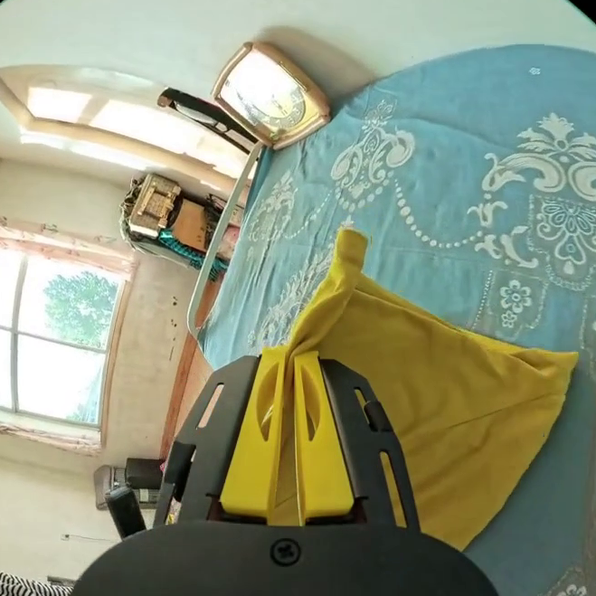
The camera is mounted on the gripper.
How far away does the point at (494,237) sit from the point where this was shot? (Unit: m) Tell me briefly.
0.31 m, roughly.
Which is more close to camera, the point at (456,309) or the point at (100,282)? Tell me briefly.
I'd say the point at (456,309).
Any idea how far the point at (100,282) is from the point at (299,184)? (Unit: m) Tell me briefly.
3.30 m
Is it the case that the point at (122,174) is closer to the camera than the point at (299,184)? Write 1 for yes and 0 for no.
0
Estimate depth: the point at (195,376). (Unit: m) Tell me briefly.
It's 3.26 m away.
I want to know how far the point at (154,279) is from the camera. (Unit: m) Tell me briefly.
Depth: 3.15 m.
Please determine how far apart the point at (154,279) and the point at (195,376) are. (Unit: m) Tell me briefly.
Approximately 1.46 m.
